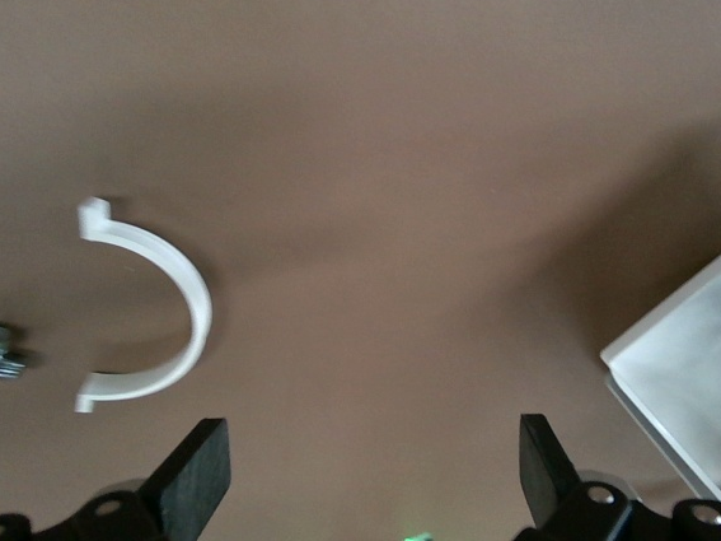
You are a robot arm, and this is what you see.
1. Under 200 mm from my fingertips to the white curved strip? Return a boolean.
False
